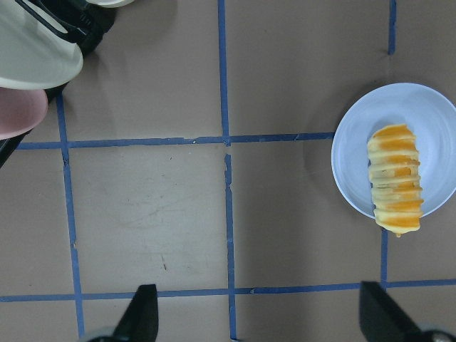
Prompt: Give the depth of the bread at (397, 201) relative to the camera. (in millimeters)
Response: 446 millimeters.

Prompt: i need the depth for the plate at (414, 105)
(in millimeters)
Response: The camera is 482 millimeters from the plate at (414, 105).

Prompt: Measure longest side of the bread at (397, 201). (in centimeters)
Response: My estimate is 15.1 centimeters.

